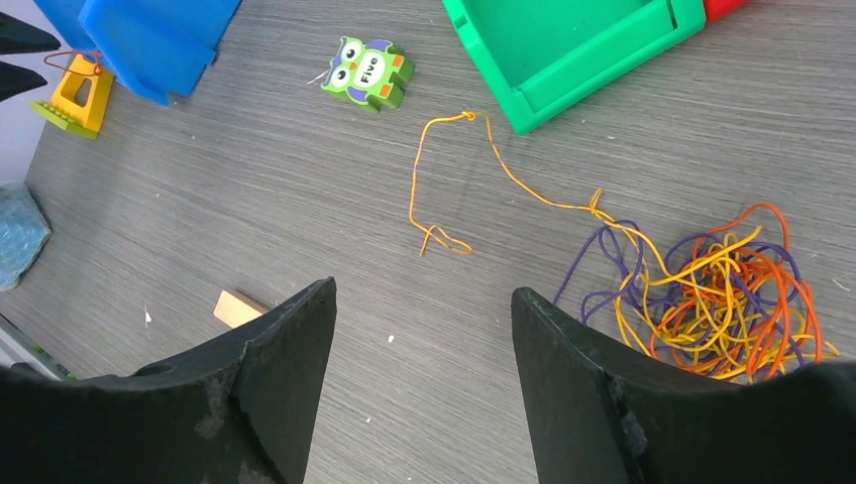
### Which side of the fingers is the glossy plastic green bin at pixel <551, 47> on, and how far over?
right 0.087 metres

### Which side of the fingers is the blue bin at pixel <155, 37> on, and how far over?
left 0.252 metres

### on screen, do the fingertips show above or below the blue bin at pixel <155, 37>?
below

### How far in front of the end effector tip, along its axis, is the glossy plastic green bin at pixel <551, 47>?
approximately 0.219 metres

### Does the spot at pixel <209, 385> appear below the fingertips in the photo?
yes

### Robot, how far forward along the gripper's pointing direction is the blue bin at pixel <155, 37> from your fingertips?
approximately 0.318 metres

